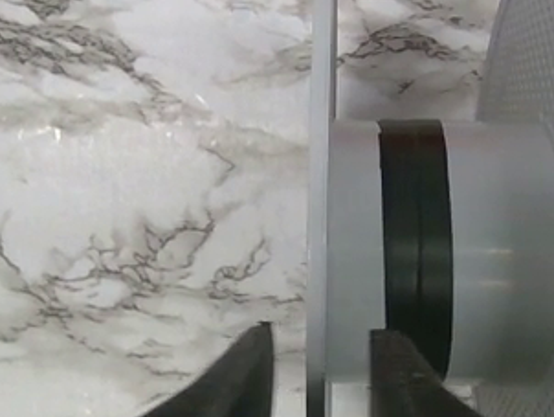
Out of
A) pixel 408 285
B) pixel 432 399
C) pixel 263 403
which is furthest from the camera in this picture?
pixel 408 285

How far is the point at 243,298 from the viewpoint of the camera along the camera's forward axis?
1.070 feet

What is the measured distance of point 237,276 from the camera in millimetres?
326

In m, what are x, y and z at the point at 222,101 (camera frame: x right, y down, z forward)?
(-0.023, -0.046, 0.325)

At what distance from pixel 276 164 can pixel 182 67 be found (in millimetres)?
59

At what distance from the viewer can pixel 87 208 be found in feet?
1.09

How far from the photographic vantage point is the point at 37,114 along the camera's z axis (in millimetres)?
332

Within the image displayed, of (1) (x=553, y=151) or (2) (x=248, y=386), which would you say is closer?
(2) (x=248, y=386)

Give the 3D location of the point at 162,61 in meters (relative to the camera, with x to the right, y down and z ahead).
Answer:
(-0.049, -0.064, 0.327)

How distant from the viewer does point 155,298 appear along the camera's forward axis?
33.0cm

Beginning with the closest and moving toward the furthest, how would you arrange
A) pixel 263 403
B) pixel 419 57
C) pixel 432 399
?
pixel 432 399 < pixel 263 403 < pixel 419 57

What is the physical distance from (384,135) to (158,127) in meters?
0.16

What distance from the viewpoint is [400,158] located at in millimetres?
186

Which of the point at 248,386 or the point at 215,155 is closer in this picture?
the point at 248,386

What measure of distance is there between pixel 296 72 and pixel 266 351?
0.691 ft

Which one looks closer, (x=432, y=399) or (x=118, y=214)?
(x=432, y=399)

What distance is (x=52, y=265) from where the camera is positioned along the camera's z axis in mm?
333

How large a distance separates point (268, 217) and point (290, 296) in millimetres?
37

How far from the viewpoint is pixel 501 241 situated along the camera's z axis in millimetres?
178

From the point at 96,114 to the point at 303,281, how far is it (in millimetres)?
117

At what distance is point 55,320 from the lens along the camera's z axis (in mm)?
334

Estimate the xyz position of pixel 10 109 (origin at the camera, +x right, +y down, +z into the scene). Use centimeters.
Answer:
(-11.6, -4.3, 33.3)
